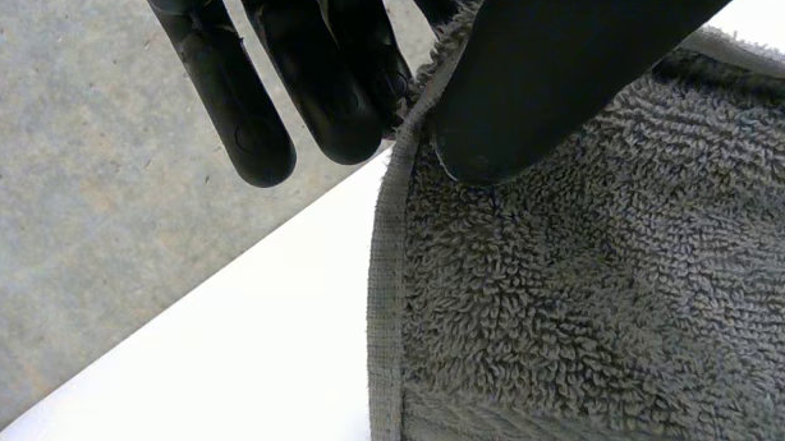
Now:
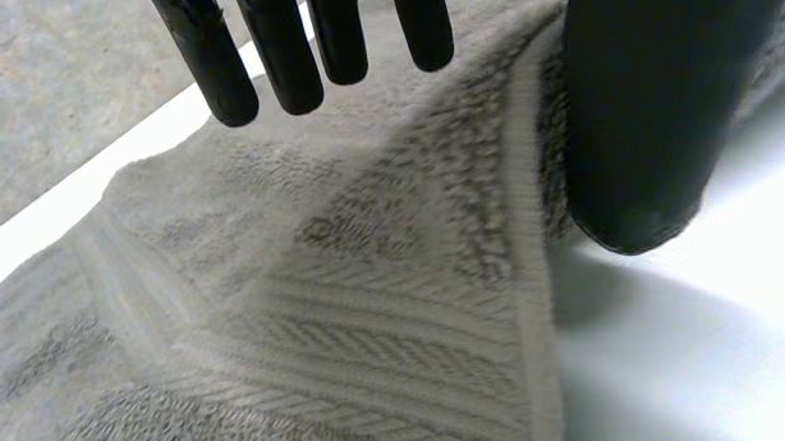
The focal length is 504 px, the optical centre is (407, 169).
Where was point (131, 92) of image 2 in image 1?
[319, 165]
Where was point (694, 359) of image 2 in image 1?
out of view
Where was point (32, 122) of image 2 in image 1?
[237, 190]
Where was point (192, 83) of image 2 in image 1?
[372, 158]
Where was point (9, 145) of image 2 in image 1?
[218, 210]
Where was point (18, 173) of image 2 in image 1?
[221, 235]
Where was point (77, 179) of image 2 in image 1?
[268, 247]
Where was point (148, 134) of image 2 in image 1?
[334, 210]
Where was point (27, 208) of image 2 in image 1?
[225, 269]
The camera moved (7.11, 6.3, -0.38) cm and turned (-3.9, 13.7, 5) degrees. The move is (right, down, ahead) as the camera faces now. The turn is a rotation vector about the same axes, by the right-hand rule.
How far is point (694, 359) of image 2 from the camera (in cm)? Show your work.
Same point in image 1: out of view, so can't triangulate
Depth ~ 17.7 cm
